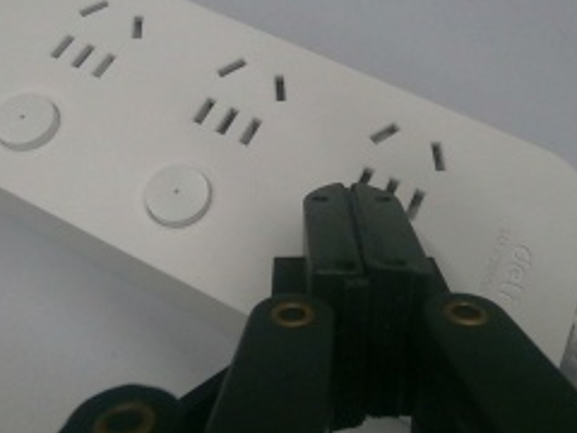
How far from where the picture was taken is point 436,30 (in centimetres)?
17.6

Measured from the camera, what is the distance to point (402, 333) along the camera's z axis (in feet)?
0.252

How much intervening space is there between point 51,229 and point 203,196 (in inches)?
1.71

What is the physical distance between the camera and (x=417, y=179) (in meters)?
0.118

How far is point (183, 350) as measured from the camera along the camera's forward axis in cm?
13.4

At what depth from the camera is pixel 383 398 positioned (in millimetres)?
78

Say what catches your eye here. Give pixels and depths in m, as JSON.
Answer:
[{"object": "strip", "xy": [82, 114], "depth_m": 0.123}]

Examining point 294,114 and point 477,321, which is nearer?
point 477,321

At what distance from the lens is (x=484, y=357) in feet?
0.208

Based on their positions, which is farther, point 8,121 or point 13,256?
point 13,256

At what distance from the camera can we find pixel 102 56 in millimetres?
130

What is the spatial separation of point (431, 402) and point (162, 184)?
72 millimetres

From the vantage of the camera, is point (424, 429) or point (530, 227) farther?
point (530, 227)

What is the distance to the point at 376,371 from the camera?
0.078m

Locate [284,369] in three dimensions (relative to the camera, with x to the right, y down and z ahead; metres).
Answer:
(0.000, 0.018, 0.061)

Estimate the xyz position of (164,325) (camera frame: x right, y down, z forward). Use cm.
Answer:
(-3.2, 2.8, 13.6)

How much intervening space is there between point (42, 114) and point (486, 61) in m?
0.136

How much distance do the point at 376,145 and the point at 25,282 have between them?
9.8cm
